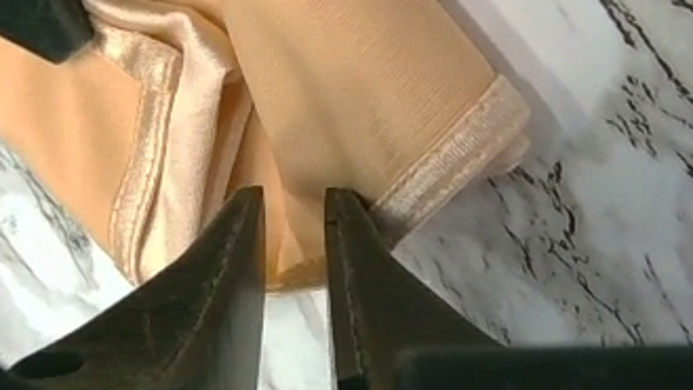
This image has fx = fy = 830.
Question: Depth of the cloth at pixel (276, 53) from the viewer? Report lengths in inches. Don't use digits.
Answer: Five inches

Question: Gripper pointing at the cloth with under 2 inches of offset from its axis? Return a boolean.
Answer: True

